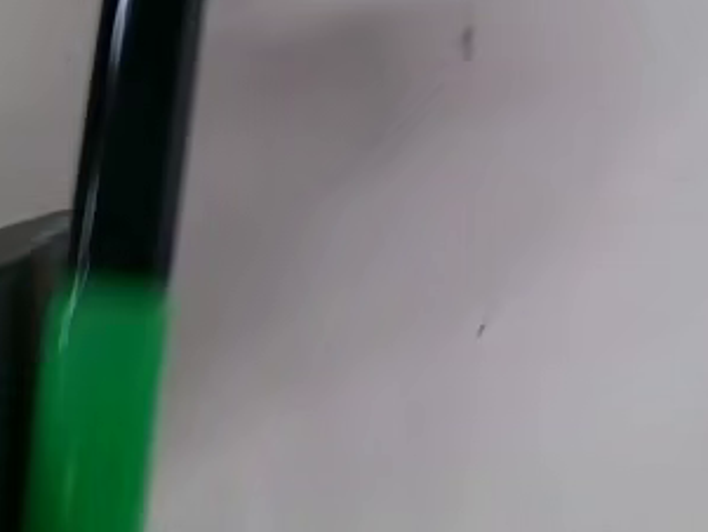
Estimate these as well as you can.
Report the depth value at point x=55, y=382.
a) 0.255m
b) 0.457m
c) 0.079m
d) 0.142m
c
Does point x=109, y=55 lie beyond 0.2m of the camera?
a) No
b) Yes
a
What is the depth value of point x=88, y=413?
a) 0.040m
b) 0.111m
c) 0.057m
d) 0.079m
d
How far does the camera sit from point x=48, y=391?
a) 0.043m
b) 0.079m
b
Guess how far point x=139, y=354 is from the lens.
a) 0.038m
b) 0.008m
c) 0.082m
d) 0.017m
c
